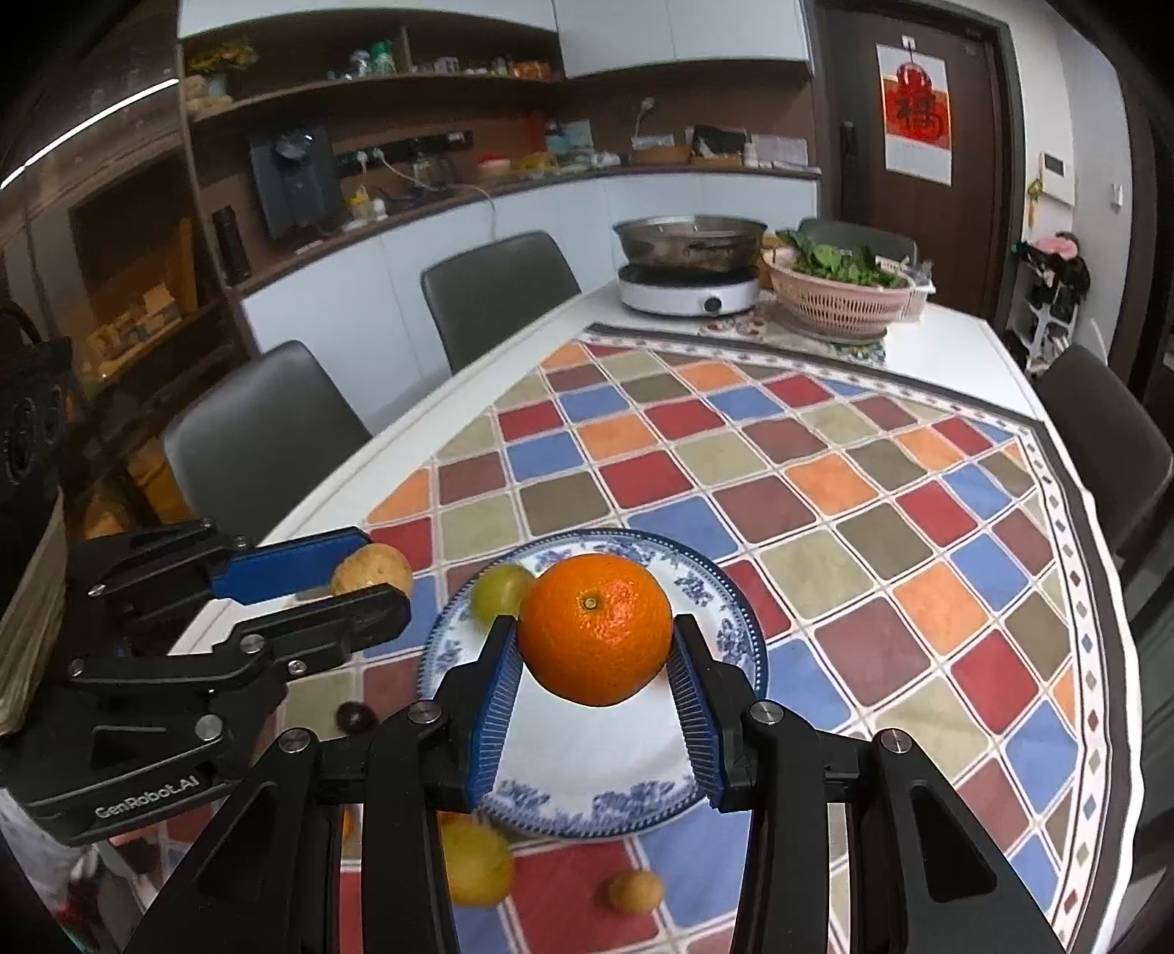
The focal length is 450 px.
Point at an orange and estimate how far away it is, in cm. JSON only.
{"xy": [596, 628], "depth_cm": 10.2}
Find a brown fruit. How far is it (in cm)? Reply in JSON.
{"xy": [373, 569], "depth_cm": 12.8}
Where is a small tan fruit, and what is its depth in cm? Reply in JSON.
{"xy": [635, 890], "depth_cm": 15.2}
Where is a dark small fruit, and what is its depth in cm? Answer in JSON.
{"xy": [354, 716], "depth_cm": 23.5}
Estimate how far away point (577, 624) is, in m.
0.103
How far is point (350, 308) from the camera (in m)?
0.877
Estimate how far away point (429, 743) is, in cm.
6.8
